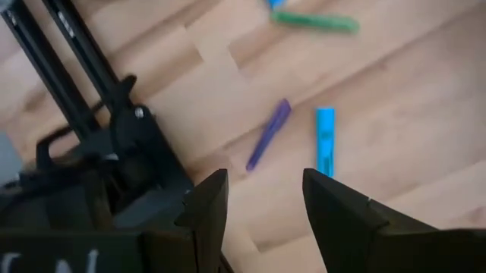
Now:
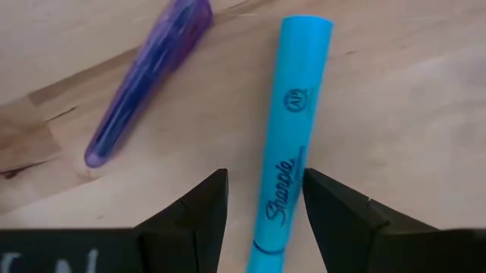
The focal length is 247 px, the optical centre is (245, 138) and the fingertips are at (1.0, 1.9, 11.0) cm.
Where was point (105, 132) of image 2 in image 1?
[253, 158]
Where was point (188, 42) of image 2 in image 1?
[283, 119]
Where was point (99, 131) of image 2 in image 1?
[251, 158]
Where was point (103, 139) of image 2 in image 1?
[253, 161]
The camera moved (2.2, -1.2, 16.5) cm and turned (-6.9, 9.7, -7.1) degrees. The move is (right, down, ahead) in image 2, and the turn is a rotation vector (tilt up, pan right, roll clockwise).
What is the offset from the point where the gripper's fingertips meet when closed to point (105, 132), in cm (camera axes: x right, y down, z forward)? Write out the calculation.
Same point in image 1: (253, 158)
Lens distortion: small
With the camera's turn undone = (253, 158) rotated by (6.9, -9.7, 7.1) degrees = (210, 126)
Parallax in x = 210 - 105 = 105 px
Pixels from centre = 210 - 245 = -35 px
Depth = (focal length * move right - pixels from centre * move ahead) / parallax = (247 * 2.2 - (-35) * 16.5) / 105 = (543.4 - (-577.5)) / 105 = 1120.9 / 105 = 10.7 cm
Right of the camera = (x - centre x) * depth / focal length = (105 - 245) * 10.7 / 247 = -6.1 cm
Down from the camera = (y - centre y) * depth / focal length = (132 - 138) * 10.7 / 247 = -0.3 cm
From the fingertips = (right, down, depth) - fingertips = (-6.1, -0.3, 10.7) - (1.0, 1.9, 11.0) = (-7.1, -2.2, -0.3) cm
Between the fingers? no
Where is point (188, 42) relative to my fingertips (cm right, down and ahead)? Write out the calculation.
Same point in image 1: (283, 119)
Lens distortion: small
With the camera's turn undone = (283, 119) rotated by (6.9, -9.7, 7.1) degrees = (245, 91)
Parallax in x = 245 - 188 = 57 px
Pixels from centre = 245 - 245 = 0 px
Depth = (focal length * move right - pixels from centre * move ahead) / parallax = (247 * 2.2 - 0 * 16.5) / 57 = (543.4 - 0) / 57 = 543.4 / 57 = 9.5 cm
Right of the camera = (x - centre x) * depth / focal length = (188 - 245) * 9.5 / 247 = -2.2 cm
Down from the camera = (y - centre y) * depth / focal length = (42 - 138) * 9.5 / 247 = -3.7 cm
From the fingertips = (right, down, depth) - fingertips = (-2.2, -3.7, 9.5) - (1.0, 1.9, 11.0) = (-3.2, -5.6, -1.5) cm
Between the fingers? no
